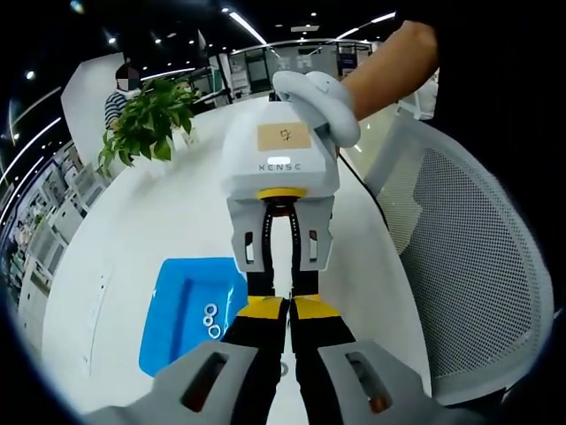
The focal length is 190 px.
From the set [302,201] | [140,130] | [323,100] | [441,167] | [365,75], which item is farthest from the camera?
[140,130]

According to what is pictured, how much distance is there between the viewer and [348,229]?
0.929ft

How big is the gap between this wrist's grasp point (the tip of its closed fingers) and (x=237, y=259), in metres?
0.059

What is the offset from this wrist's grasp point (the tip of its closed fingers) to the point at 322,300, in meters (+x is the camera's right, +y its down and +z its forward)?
(0.040, 0.049, 0.095)

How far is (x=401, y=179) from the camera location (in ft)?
0.952

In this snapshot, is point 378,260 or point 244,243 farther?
point 378,260

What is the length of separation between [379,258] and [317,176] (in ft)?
0.685

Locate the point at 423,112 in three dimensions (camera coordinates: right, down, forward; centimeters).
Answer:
(141.7, -105.5, 134.5)

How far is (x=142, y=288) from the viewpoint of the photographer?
0.244 meters

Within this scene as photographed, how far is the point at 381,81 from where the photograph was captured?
6.68 inches

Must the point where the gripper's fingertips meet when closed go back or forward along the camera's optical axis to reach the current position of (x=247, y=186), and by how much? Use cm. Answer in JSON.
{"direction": "back", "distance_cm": 2.8}

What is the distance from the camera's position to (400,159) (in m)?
0.288

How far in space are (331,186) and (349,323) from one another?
0.174 meters

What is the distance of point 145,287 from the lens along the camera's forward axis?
0.804 feet

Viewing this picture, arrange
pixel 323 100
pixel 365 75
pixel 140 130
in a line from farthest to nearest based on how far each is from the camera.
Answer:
pixel 140 130, pixel 365 75, pixel 323 100

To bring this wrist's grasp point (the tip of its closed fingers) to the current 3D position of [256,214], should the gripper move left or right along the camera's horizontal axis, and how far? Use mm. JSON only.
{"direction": "left", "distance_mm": 28}

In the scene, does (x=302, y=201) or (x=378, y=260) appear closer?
(x=302, y=201)

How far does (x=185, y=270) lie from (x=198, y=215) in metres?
0.156

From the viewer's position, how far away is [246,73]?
4579 mm

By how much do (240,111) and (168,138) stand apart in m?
0.759

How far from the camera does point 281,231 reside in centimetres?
30.2

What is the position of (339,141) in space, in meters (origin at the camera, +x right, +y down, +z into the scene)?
(0.030, -0.041, 0.098)

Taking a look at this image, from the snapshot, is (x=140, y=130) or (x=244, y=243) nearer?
(x=244, y=243)

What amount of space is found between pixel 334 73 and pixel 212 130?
578.9 centimetres

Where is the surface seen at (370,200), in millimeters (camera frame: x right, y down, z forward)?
(155, -24, 322)

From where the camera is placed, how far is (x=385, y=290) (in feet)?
0.662

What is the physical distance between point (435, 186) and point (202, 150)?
729mm
